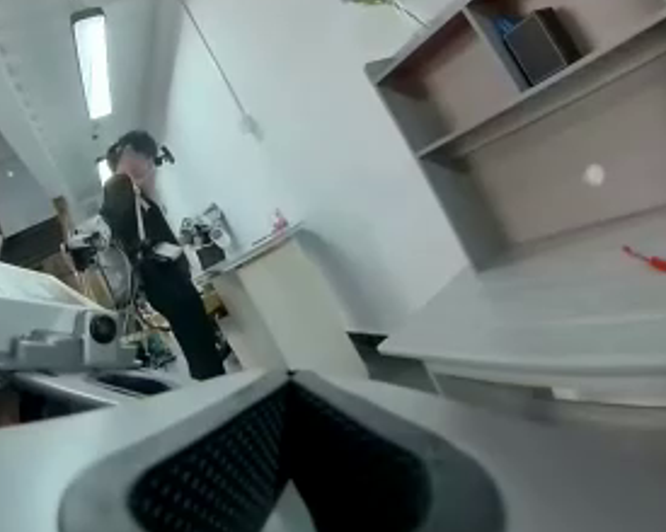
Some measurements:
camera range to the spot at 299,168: 1.56 m
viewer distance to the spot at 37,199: 4.41 m
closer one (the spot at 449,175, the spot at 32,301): The spot at 32,301
